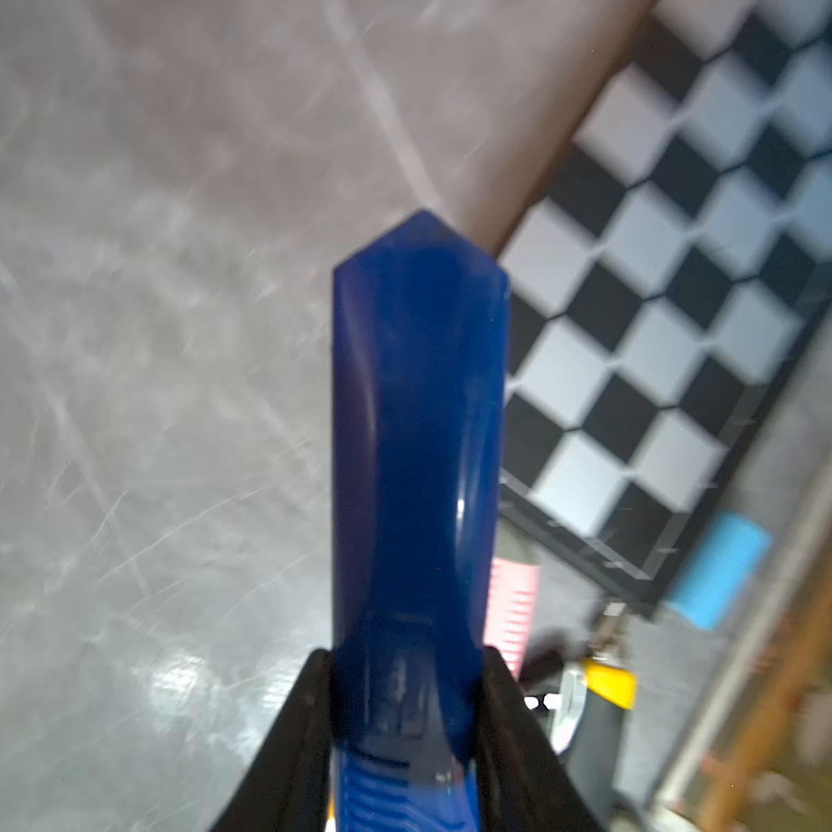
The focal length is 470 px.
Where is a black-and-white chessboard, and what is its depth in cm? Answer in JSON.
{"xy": [677, 258], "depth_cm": 23.0}
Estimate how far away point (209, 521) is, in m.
0.236
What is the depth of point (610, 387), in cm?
22.6
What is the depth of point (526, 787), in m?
0.064
